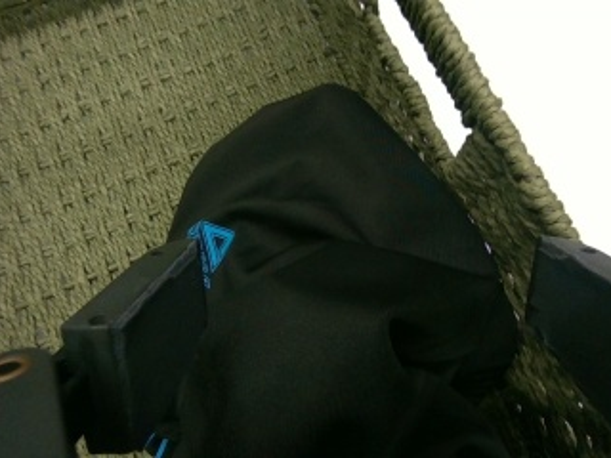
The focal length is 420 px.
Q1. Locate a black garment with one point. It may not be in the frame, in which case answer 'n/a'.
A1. 340,287

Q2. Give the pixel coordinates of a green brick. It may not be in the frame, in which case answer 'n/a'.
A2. n/a

